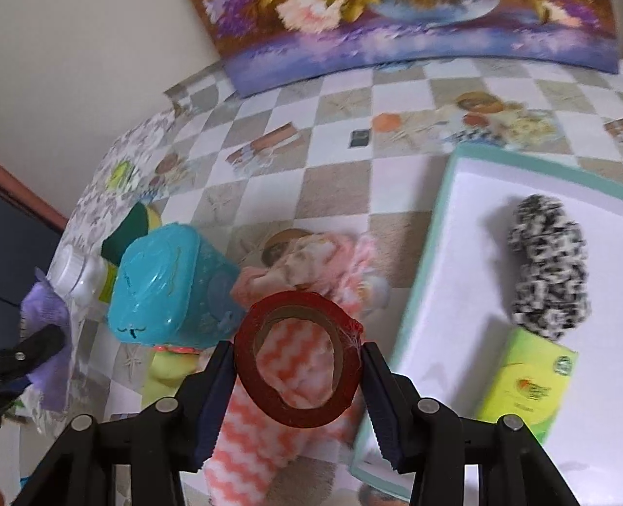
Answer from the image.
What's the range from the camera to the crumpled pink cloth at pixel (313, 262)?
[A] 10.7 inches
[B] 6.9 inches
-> B
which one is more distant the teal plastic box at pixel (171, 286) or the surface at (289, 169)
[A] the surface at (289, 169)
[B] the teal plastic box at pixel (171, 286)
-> A
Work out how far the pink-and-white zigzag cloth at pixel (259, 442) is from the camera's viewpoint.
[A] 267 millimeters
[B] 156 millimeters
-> B
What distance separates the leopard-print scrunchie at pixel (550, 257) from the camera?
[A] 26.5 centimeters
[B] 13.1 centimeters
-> B
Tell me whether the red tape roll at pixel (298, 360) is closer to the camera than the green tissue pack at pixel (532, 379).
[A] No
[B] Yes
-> A
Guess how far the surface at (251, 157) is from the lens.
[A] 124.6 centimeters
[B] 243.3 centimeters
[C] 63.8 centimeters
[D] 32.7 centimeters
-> D
